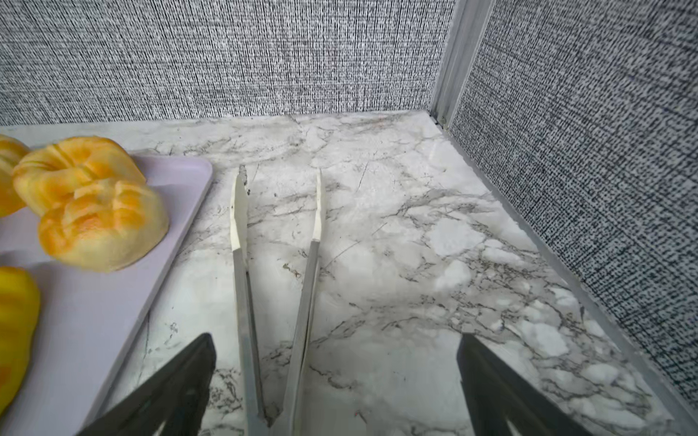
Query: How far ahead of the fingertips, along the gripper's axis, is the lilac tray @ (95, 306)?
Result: 2.8 inches from the fingertips.
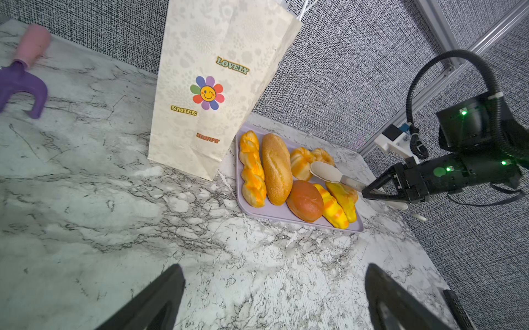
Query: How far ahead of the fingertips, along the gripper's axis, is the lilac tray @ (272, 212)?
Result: 9.6 inches from the fingertips.
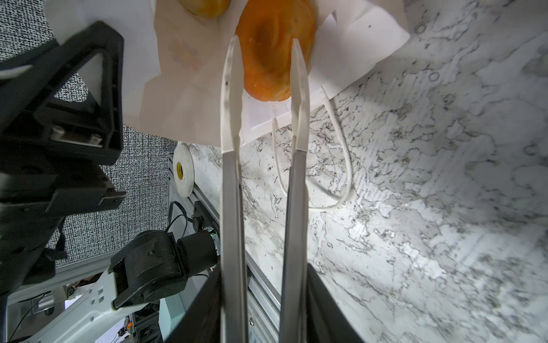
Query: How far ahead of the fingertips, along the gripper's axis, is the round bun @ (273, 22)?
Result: 4.4 inches from the fingertips.
